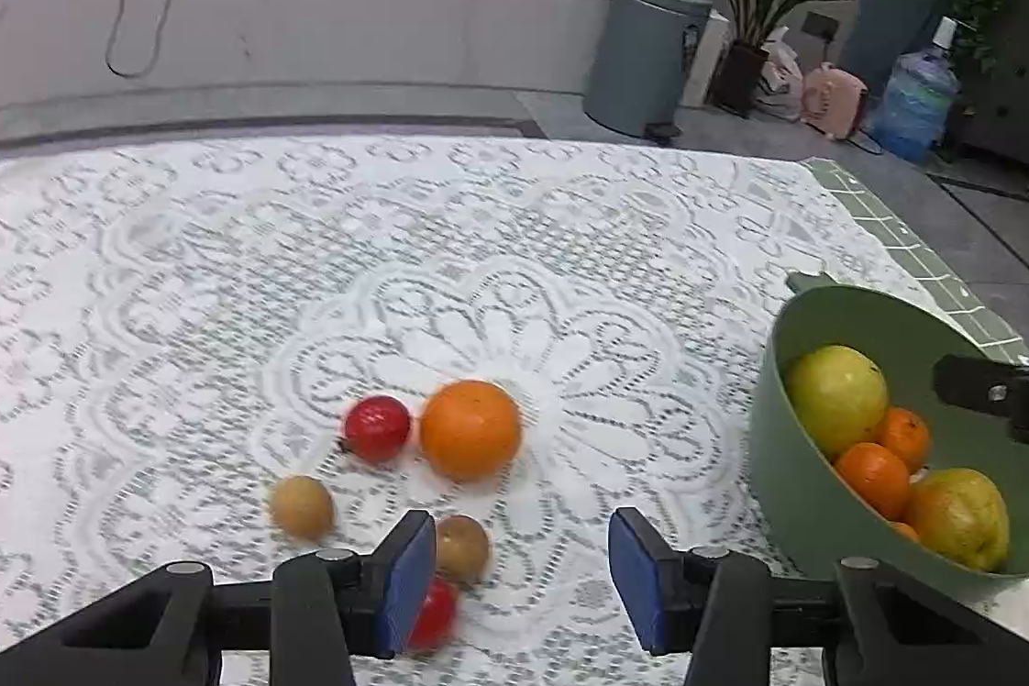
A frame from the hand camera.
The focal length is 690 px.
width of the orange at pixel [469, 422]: 5 centimetres
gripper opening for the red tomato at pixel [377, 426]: 3 centimetres
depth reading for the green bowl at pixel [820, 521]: 27 centimetres
